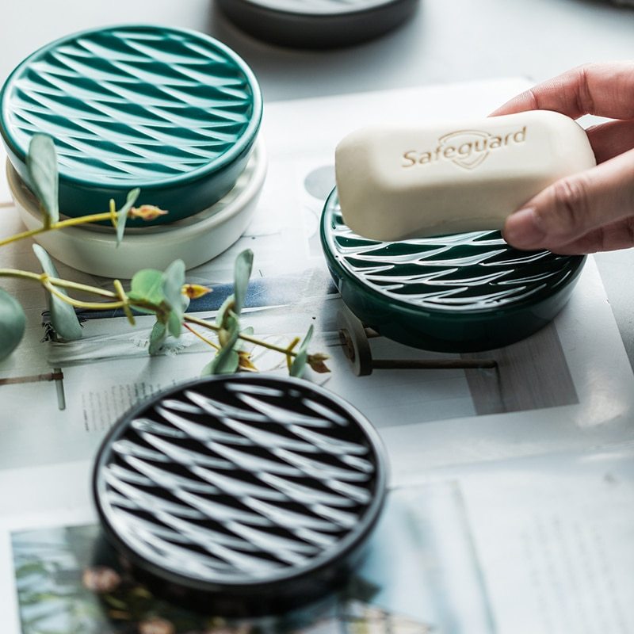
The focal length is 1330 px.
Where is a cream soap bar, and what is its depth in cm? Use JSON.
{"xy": [452, 172], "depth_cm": 48.6}
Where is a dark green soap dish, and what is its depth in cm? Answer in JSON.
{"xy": [447, 285], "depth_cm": 51.9}
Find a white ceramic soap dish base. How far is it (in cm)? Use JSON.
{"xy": [151, 238], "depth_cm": 52.4}
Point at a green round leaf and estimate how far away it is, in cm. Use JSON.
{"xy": [43, 173], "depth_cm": 47.5}
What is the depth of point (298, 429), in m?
0.464
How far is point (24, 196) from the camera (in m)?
0.536
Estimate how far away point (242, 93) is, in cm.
54.6
